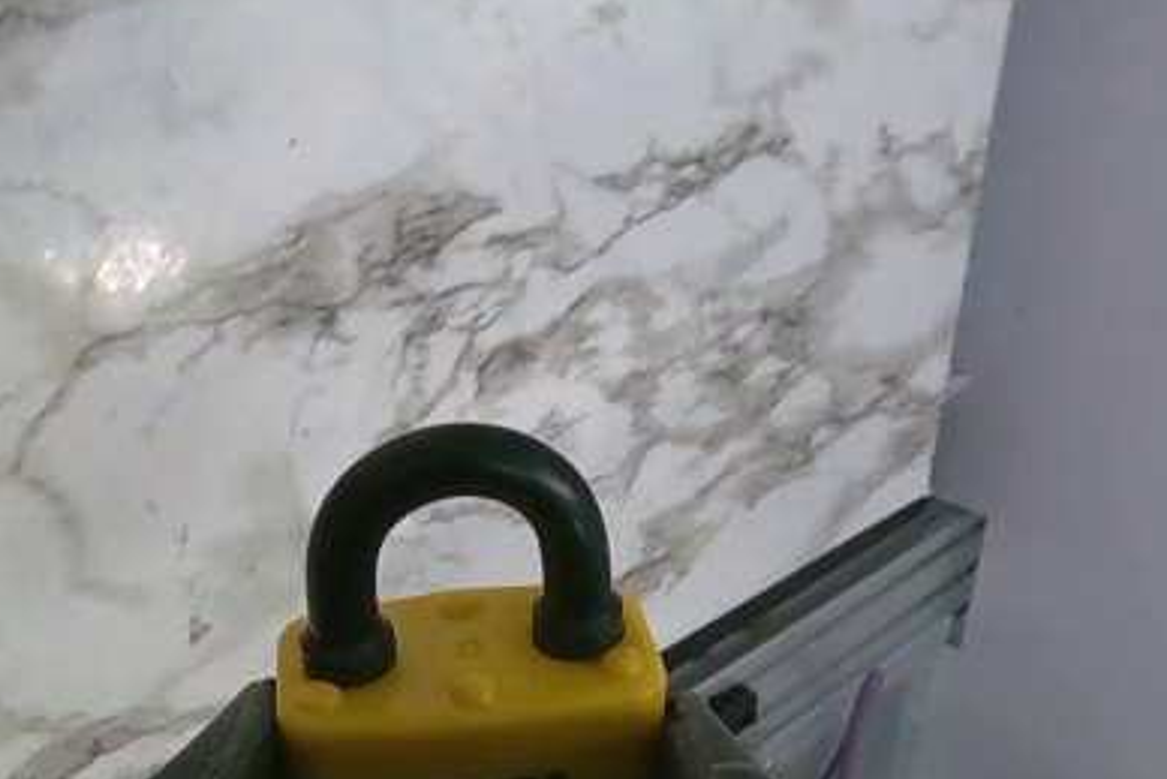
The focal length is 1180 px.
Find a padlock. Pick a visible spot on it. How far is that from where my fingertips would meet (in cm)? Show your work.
Where the fingertips would meet: pixel (484, 710), depth ≈ 14.9 cm
Padlock: pixel (470, 729), depth ≈ 12.7 cm
Forward = object depth - fingertip depth = 12.7 - 14.9 = -2.2 cm
Right of the fingertips ≈ 0.0 cm
Down from the fingertips ≈ -0.1 cm
Distance = sqrt(forward^2 + right^2 + down^2) = sqrt((-2.2)^2 + 0.0^2 + (-0.1)^2) = 2.2 cm
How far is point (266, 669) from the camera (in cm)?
36.3
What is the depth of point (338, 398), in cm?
34.2
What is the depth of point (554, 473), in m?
0.123
